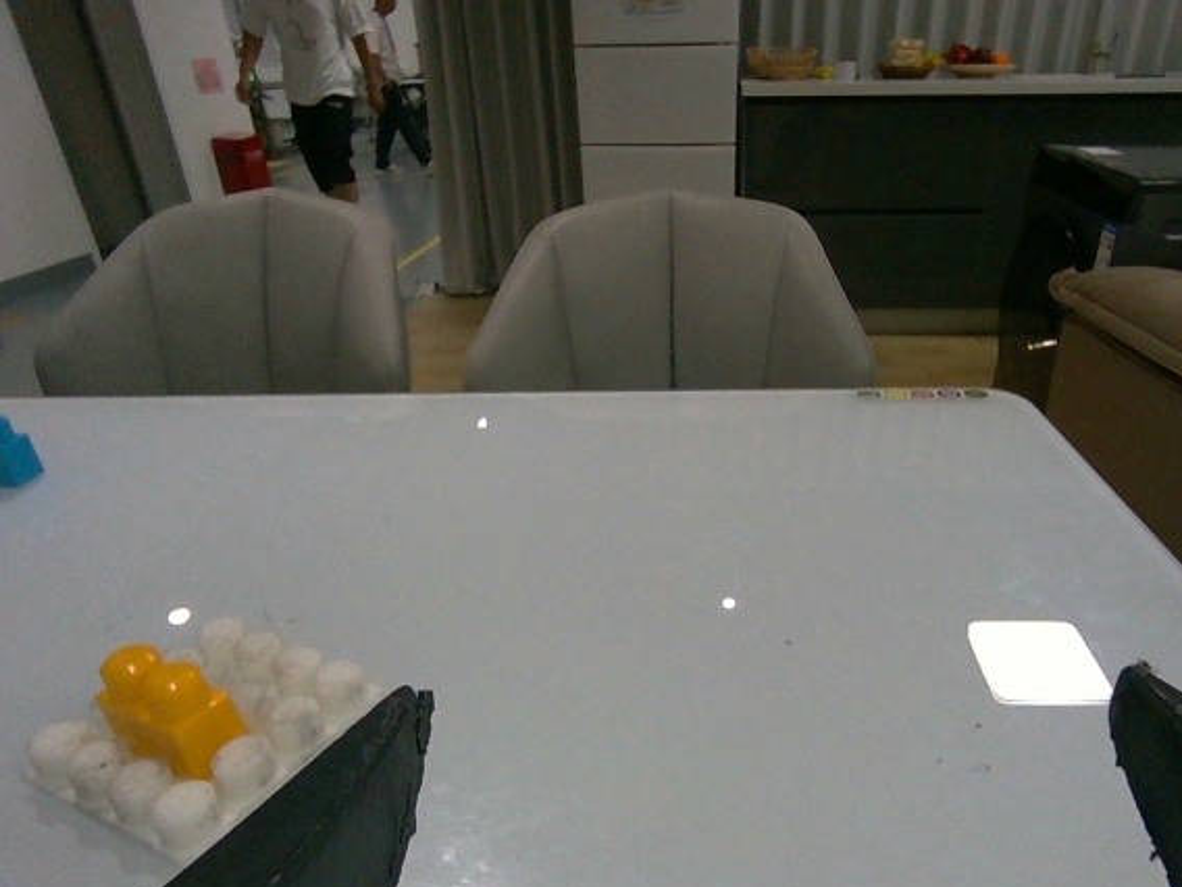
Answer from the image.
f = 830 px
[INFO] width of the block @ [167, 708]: 7 cm
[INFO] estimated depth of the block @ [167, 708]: 39 cm
